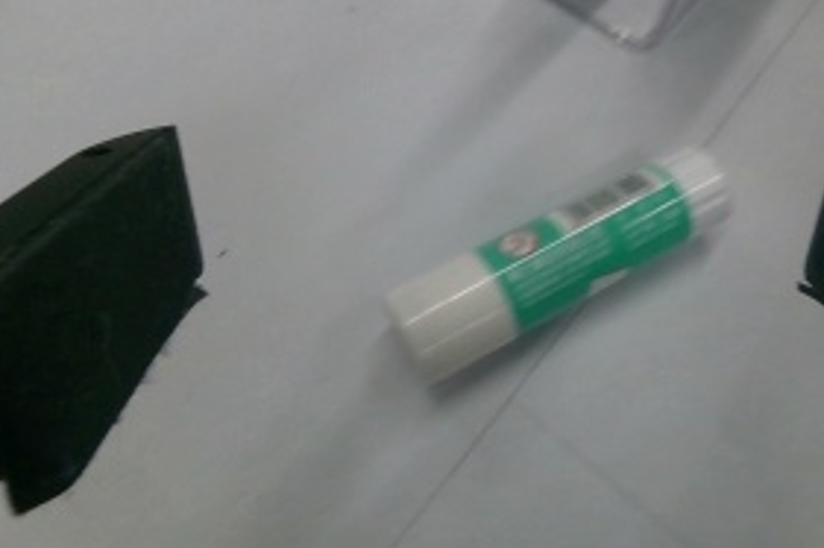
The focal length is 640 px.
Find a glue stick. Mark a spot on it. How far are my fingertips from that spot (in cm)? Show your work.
Where the fingertips would meet: pixel (488, 186), depth ≈ 10.8 cm
Glue stick: pixel (558, 262), depth ≈ 15.9 cm
Forward = object depth - fingertip depth = 15.9 - 10.8 = 5.1 cm
Right of the fingertips ≈ 2.0 cm
Down from the fingertips ≈ 1.7 cm
Distance = √(forward² + right² + down²) = √(5.1² + 2.0² + 1.7²) = 5.7 cm
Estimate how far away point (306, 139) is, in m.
0.201
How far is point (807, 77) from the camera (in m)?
0.219
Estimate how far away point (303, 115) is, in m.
0.205
